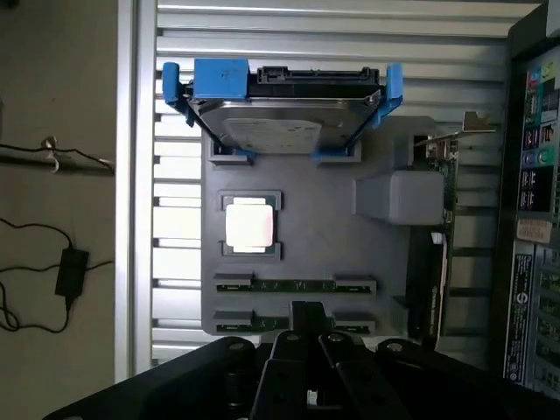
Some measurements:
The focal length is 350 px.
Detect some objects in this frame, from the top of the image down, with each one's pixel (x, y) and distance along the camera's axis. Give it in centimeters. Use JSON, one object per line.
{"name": "gray plastic tray", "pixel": [319, 236], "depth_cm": 32.1}
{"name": "black power adapter", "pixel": [73, 269], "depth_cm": 119.2}

